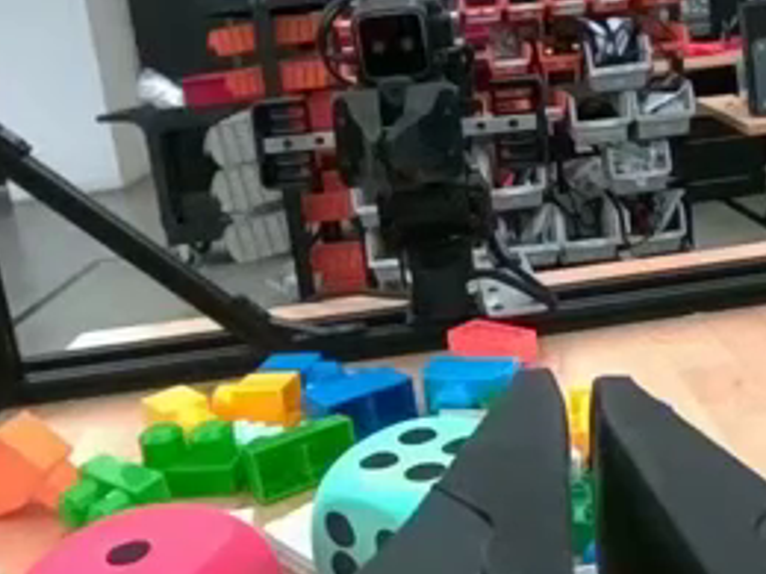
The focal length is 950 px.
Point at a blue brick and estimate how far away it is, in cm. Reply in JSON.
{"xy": [375, 392], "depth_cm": 61.5}
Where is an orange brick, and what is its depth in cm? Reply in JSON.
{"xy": [22, 454], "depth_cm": 54.2}
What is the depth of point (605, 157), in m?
2.336
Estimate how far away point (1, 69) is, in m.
5.065
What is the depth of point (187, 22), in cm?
499.2
